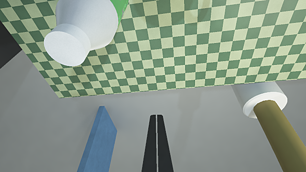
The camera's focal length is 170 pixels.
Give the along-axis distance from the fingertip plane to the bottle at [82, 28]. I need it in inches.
Roughly 2.1 in.
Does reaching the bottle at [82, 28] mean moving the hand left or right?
Left.
